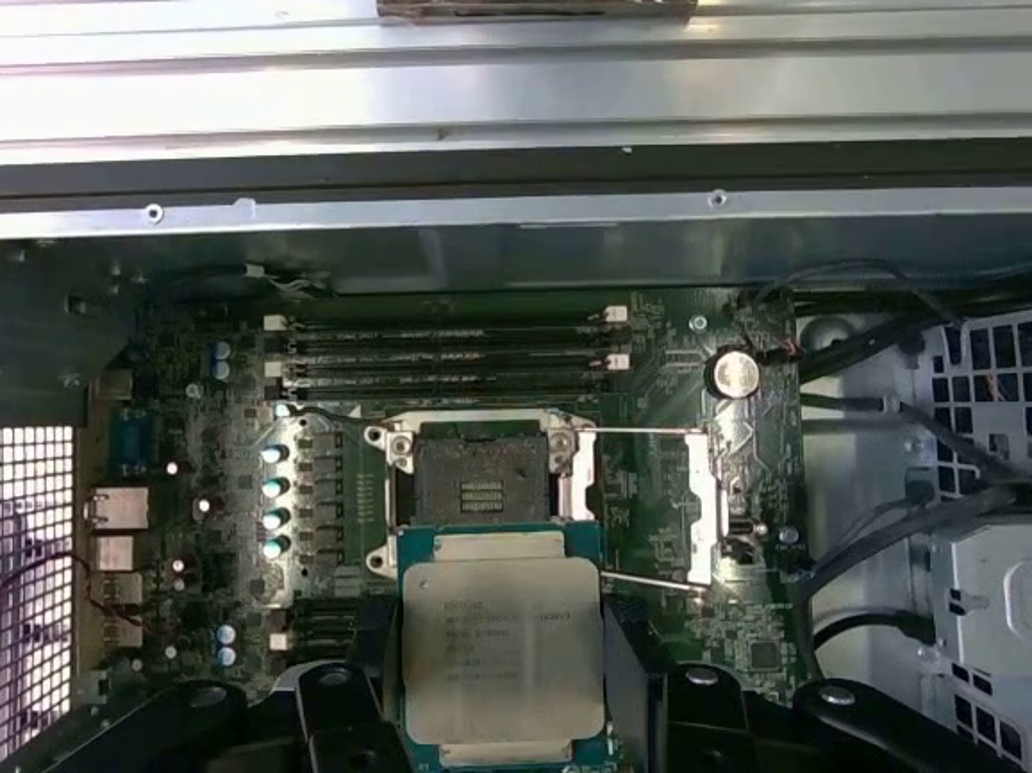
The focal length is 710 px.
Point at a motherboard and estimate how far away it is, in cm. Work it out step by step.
Position in the image: (295, 434)
Edges: (93, 493), (804, 495)
Size in pixels = √((804 − 93)² + (495 − 493)²) = 711 px
True size ≈ 29.9 cm
Distance = focal length × true size / size in pixels = 710 × 29.9 / 711 = 29.9 cm
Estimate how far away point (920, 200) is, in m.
0.170
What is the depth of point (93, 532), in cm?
28.6
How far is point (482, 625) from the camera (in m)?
0.152
